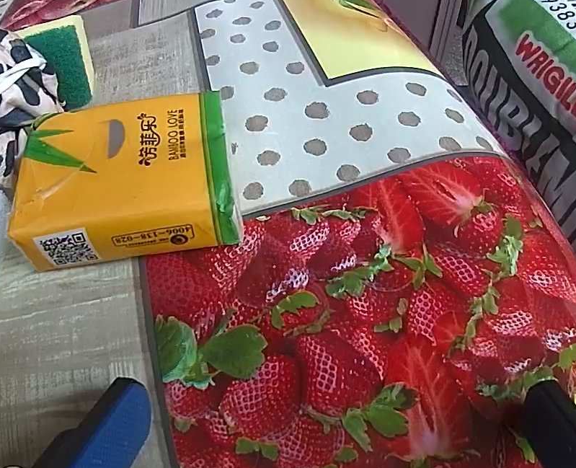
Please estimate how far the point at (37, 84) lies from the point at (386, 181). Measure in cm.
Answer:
13.6 cm
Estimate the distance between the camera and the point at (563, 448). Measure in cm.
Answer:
7.6 cm
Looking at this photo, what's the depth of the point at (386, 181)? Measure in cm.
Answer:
15.0 cm
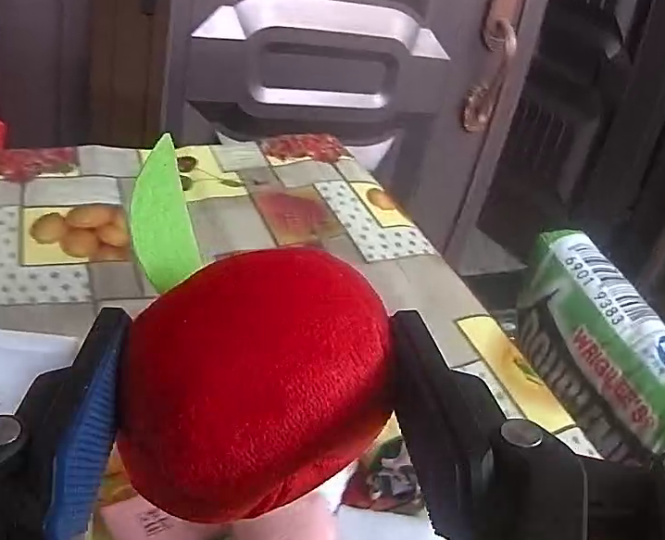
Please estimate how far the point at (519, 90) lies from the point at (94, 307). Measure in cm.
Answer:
102.3 cm
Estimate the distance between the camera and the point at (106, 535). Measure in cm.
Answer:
33.5 cm
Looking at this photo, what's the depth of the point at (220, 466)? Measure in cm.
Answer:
9.2 cm
